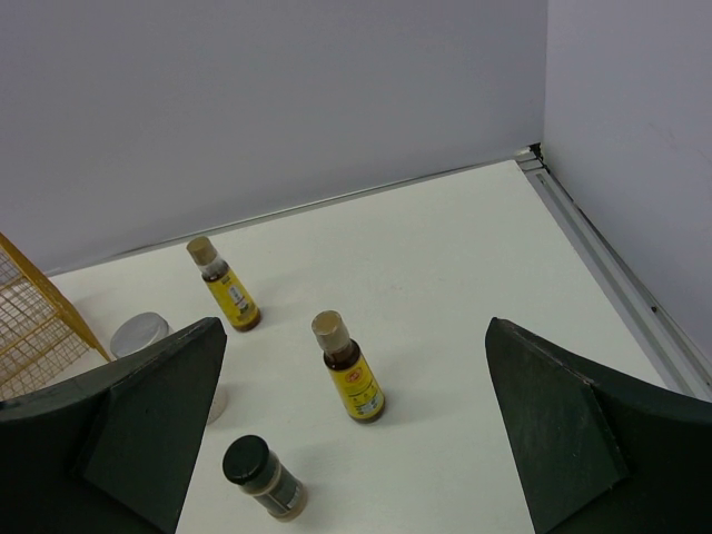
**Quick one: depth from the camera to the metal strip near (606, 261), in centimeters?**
56.5 cm.

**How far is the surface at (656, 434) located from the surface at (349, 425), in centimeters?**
43.6 cm.

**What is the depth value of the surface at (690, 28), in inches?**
15.1 in.

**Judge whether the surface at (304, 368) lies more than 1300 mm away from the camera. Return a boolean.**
False

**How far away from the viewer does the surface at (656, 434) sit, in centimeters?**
6.3 cm.

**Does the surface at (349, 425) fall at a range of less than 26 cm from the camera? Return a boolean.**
False

